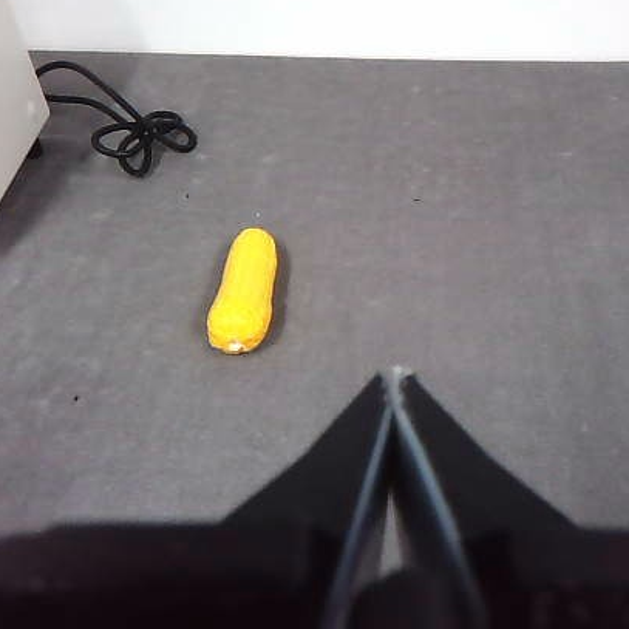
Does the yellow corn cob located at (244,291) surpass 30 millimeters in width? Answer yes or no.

yes

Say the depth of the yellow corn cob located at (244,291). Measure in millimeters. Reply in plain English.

The z-distance from the camera to the yellow corn cob located at (244,291) is 535 millimeters.

